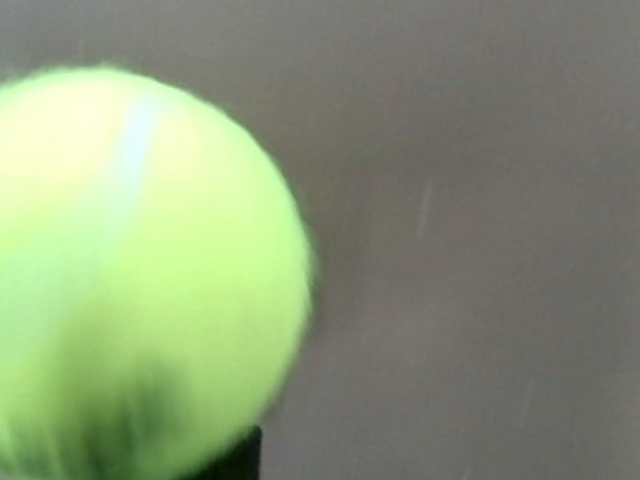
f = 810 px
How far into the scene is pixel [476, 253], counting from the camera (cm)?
17 cm
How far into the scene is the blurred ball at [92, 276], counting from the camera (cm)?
13 cm
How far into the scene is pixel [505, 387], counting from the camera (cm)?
18 cm
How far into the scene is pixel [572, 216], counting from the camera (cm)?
18 cm
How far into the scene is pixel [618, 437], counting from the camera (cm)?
19 cm
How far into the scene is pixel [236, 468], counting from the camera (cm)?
15 cm
